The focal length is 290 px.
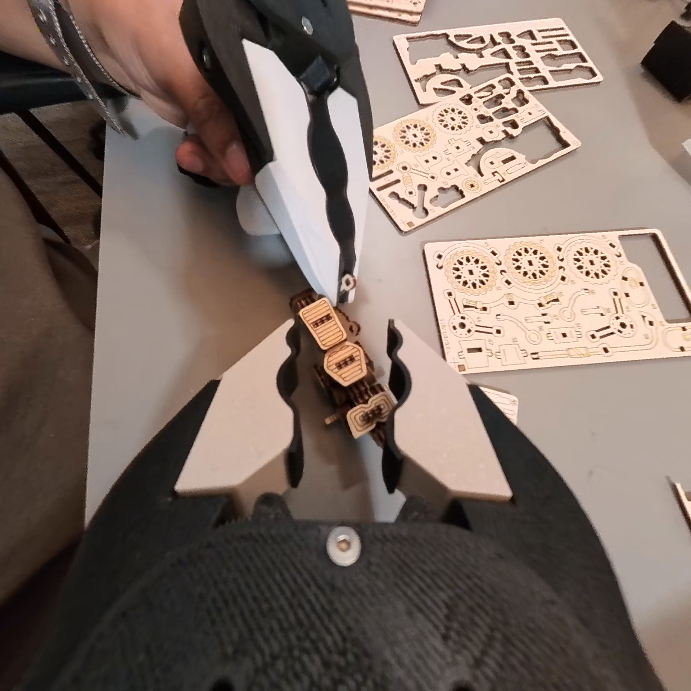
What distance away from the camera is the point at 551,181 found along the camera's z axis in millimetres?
217

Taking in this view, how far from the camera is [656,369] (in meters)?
0.172

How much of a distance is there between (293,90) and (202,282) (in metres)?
0.116

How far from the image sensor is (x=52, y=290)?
0.576 ft

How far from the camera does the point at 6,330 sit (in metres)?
0.156

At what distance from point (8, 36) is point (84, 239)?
1.110m

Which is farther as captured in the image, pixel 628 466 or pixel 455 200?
pixel 455 200

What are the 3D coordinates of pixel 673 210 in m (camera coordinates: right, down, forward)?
(0.237, -0.098, 0.210)

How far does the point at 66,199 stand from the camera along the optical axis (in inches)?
41.72

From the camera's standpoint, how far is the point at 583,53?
0.259 meters

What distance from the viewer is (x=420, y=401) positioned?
0.085 metres

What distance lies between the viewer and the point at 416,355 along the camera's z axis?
104 mm

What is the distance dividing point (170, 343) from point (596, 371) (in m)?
0.253

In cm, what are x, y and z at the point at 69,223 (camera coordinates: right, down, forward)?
(-98.0, -43.2, 102.9)

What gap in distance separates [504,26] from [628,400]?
13.57 inches

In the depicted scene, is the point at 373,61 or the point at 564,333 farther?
the point at 373,61

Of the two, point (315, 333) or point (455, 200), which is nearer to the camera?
point (315, 333)

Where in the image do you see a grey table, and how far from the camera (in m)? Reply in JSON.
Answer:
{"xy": [497, 198], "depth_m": 0.211}

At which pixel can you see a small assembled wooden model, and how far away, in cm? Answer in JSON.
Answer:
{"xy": [344, 370], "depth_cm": 12.9}
